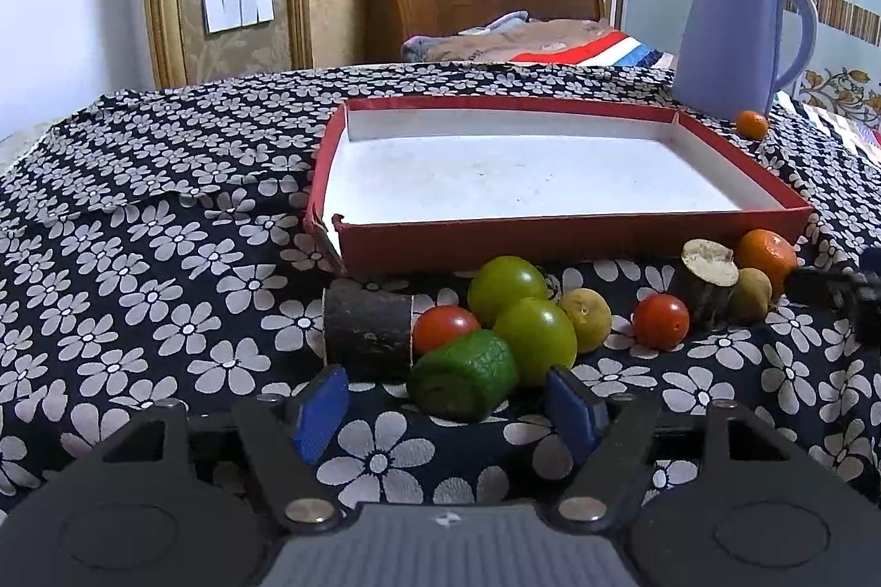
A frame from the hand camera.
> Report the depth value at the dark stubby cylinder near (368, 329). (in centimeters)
That's 16.8 centimeters.
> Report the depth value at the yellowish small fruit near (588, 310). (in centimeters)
That's 19.1 centimeters.
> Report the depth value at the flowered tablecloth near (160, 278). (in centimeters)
That's 22.5 centimeters.
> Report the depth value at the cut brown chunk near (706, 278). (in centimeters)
That's 19.9 centimeters.
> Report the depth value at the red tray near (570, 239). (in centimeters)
That's 22.1 centimeters.
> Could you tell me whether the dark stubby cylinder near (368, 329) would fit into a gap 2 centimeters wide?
No
